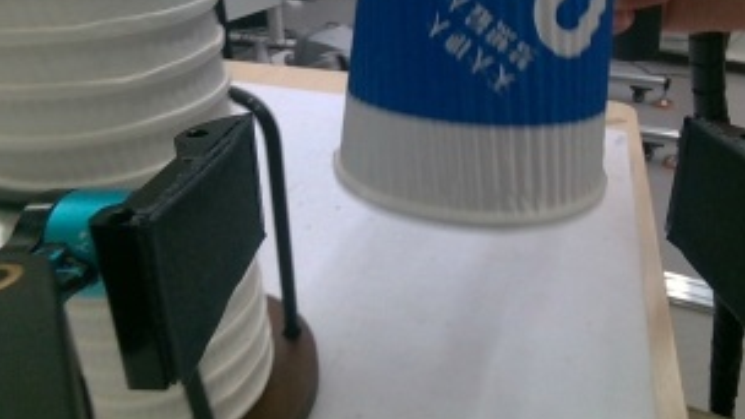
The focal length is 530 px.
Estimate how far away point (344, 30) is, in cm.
216.4
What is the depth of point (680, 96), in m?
2.246
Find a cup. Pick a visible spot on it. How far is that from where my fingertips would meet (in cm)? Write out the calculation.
Where the fingertips would meet: at (462, 174), depth ≈ 11.4 cm
Cup: at (471, 138), depth ≈ 11.7 cm
Forward = object depth - fingertip depth = 11.7 - 11.4 = 0.3 cm
Right of the fingertips ≈ 0.2 cm
Down from the fingertips ≈ -0.8 cm
Total distance = sqrt(forward^2 + right^2 + down^2) = sqrt(0.3^2 + 0.2^2 + (-0.8)^2) = 0.9 cm
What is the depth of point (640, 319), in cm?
27.3
